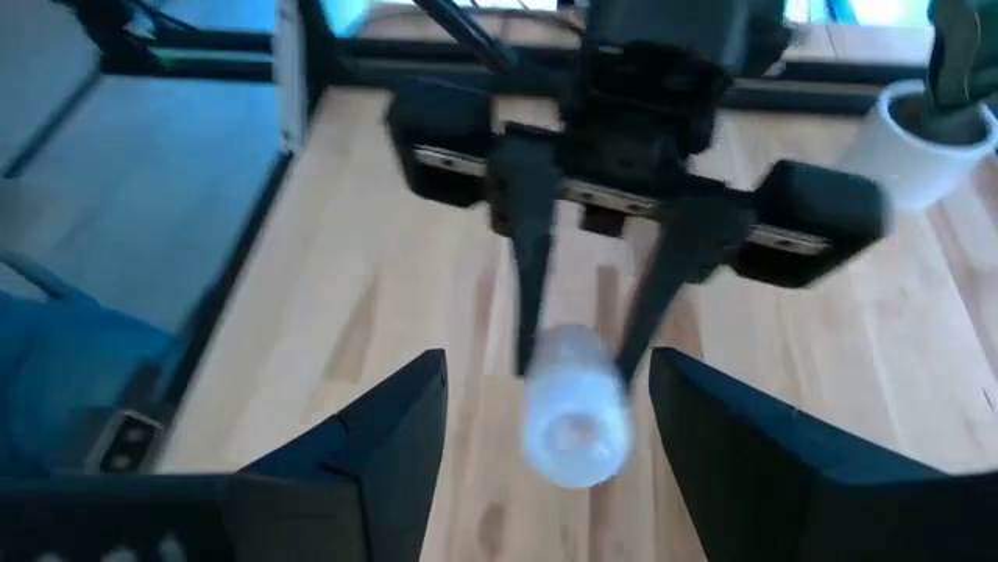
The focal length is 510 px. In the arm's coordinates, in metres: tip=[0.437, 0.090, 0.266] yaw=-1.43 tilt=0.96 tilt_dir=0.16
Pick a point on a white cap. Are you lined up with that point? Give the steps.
White cap: at (577, 431)
Spot straight below the gripper: (549, 439)
Gap right in the picture ≈ 0.009 m
Gap up in the picture ≈ 0.002 m
Picture right, in the arm's axes = (cos(yaw), sin(yaw)) = (cos(-1.43), sin(-1.43)) = (0.140, -0.990)
Picture up, in the arm's axes = (-sin(yaw), cos(yaw)) = (0.990, 0.140)
Move = gap right × picture right + gap up × picture up = 0.009 × (0.140, -0.990) + 0.002 × (0.990, 0.140) = (0.003, -0.009) m
New position = tip + move = (0.437, 0.090) + (0.003, -0.009) = (0.440, 0.081) m
Distance to move = √(0.003² + (-0.009)²) = 0.009 m
Lined up (within 0.02 m)? 0.009 < 0.02, so yes
